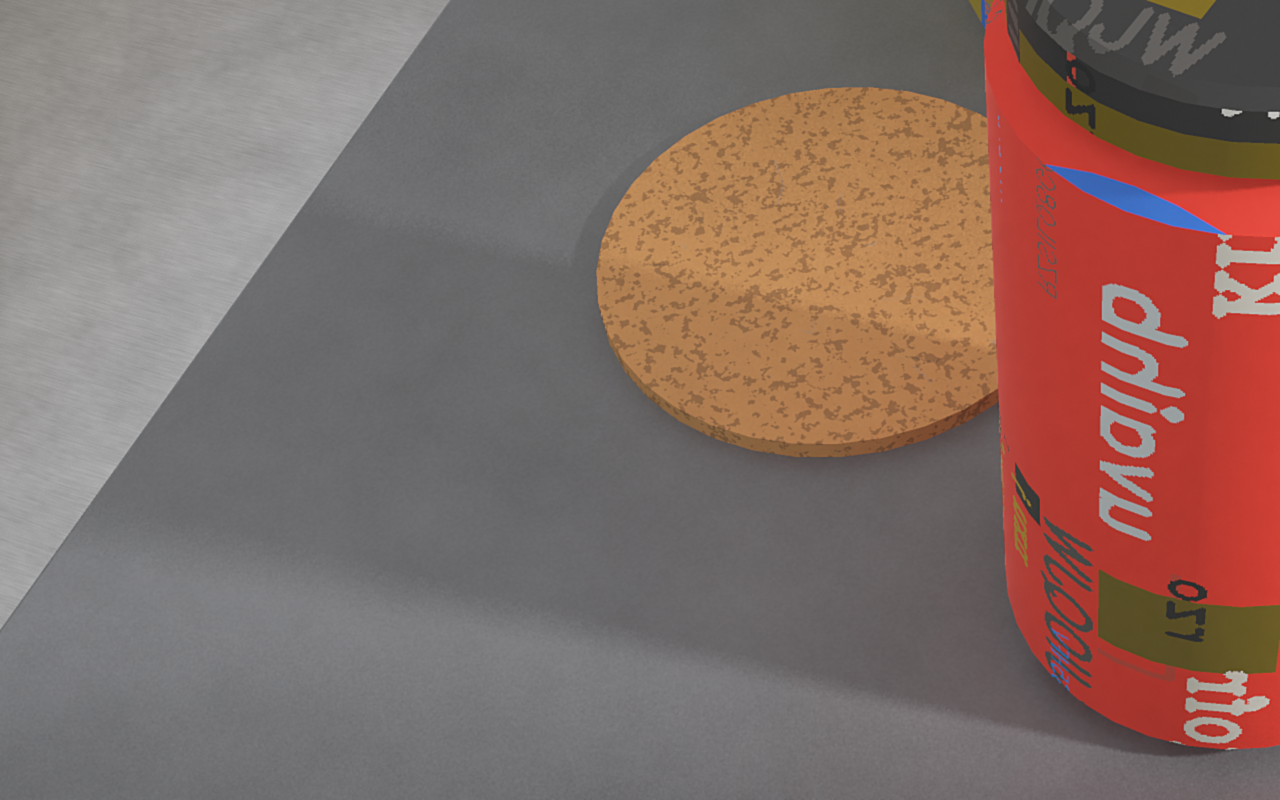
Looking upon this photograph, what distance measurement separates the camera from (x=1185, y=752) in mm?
378

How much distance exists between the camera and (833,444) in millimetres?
423

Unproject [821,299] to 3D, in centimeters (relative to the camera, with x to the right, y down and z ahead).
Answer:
(3.5, -1.9, 44.5)

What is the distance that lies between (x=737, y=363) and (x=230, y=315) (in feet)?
0.351

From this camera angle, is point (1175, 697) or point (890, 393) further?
point (890, 393)

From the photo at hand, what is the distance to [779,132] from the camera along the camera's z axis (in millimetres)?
475

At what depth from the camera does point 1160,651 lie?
1.162ft

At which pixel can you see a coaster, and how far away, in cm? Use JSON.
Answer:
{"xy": [811, 274], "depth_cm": 45.0}

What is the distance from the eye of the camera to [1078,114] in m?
0.284

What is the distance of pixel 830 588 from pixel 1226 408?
0.382 feet

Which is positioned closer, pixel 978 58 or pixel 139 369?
pixel 978 58

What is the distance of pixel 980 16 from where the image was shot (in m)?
0.491

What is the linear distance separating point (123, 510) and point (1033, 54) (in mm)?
224

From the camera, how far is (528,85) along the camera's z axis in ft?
1.645

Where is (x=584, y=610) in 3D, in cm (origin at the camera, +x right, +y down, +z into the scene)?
(-1.0, 3.7, 41.3)

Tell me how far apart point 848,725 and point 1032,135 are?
0.132m

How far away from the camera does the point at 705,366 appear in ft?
1.441

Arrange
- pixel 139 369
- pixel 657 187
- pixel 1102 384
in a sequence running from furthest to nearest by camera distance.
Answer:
pixel 139 369 > pixel 657 187 > pixel 1102 384
